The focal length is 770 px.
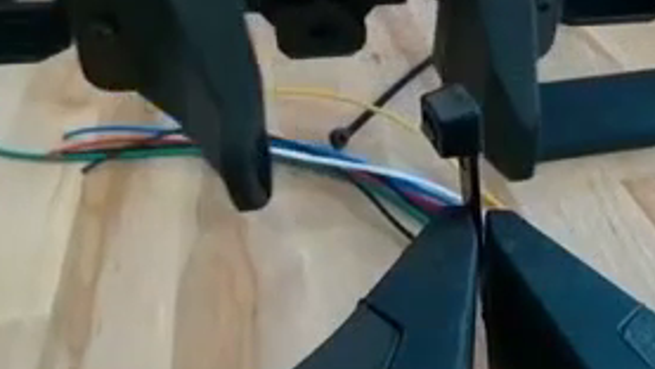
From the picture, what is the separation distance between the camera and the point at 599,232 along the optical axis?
281 mm

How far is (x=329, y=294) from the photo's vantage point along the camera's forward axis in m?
0.276

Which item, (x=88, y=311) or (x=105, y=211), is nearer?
(x=88, y=311)

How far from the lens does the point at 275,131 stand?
36.8 cm

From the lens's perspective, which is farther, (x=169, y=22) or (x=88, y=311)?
(x=88, y=311)

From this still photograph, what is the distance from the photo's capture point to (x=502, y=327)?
0.292ft

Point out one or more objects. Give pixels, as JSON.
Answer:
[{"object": "thin black ziptie strip", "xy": [474, 183]}]

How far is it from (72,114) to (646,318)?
1.222 feet

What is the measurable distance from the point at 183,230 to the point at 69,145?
9.9cm

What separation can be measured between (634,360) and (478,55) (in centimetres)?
7.0

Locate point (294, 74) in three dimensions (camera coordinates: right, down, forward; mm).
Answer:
(-17, -59, 412)

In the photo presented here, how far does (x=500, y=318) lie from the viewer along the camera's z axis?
0.294 ft

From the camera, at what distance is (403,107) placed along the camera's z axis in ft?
1.218

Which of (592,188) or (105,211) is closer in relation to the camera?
(592,188)

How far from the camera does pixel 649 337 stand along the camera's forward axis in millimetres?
67

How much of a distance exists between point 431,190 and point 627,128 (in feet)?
0.309

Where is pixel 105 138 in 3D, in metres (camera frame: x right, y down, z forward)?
(-0.105, -0.023, 0.379)

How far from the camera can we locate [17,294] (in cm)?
29.9
